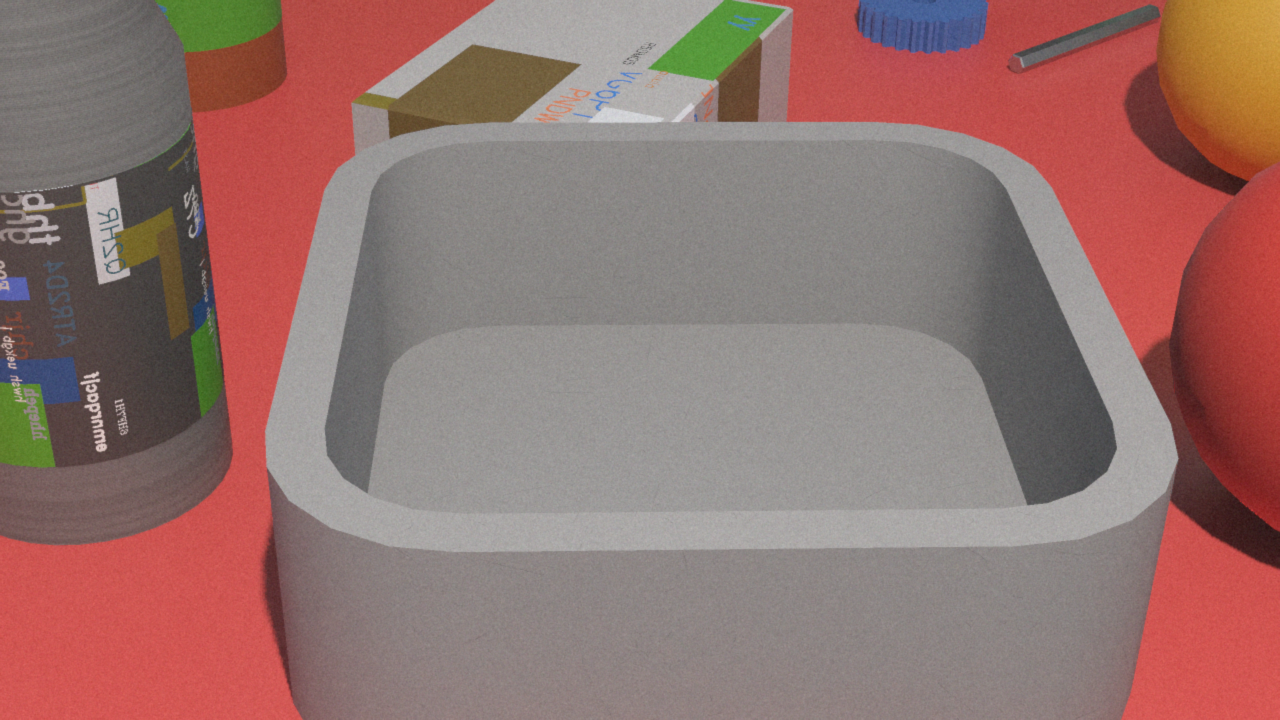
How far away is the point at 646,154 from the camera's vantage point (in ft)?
1.07

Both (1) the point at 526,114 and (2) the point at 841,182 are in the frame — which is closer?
(2) the point at 841,182

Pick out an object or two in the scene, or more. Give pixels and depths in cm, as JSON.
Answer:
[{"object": "gear", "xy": [923, 23], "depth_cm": 46.5}]

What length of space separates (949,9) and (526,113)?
15.5 centimetres

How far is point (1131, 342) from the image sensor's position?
0.35 m

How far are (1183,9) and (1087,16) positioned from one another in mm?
106

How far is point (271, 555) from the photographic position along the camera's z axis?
289 mm

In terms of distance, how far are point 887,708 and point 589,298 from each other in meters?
0.12

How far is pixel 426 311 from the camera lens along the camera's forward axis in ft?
1.10

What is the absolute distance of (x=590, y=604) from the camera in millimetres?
229

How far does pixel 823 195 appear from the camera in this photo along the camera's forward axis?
332 mm

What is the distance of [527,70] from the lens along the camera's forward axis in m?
0.38

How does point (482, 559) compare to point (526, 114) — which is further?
point (526, 114)

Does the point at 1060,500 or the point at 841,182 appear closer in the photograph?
the point at 1060,500

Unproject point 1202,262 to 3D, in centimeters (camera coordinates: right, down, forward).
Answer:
(8.6, -1.5, 28.2)

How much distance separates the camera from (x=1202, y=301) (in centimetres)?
27.8

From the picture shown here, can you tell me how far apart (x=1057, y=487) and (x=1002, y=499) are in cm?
2.1

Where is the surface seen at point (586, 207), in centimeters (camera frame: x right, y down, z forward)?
(-1.0, -2.7, 33.2)
